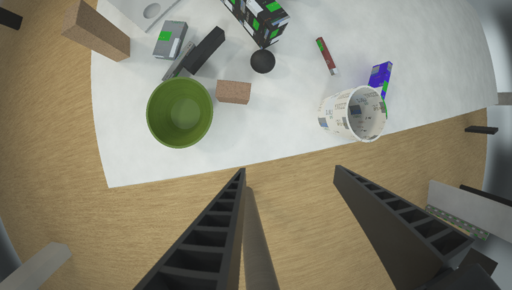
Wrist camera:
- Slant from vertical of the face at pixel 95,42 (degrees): 0
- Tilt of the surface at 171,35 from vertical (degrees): 90
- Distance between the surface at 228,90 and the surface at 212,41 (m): 0.092
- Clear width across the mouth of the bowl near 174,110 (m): 0.095
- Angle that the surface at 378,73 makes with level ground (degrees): 90
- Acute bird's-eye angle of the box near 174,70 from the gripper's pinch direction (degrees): 55
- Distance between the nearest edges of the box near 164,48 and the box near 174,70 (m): 0.007
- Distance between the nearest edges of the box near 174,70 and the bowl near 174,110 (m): 0.015
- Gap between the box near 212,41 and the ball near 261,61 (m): 0.056
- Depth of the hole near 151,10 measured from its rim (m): 0.006
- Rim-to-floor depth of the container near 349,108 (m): 0.092
